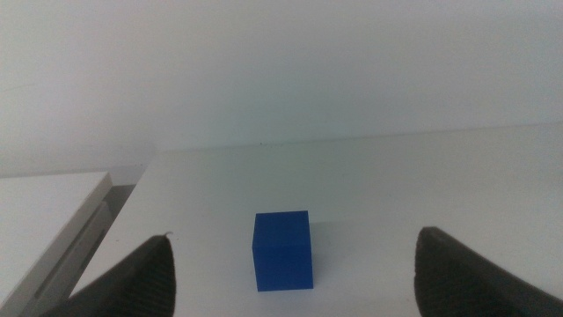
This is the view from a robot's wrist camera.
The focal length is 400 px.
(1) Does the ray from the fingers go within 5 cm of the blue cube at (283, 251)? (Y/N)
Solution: N
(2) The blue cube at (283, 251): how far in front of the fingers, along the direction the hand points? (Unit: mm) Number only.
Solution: 187
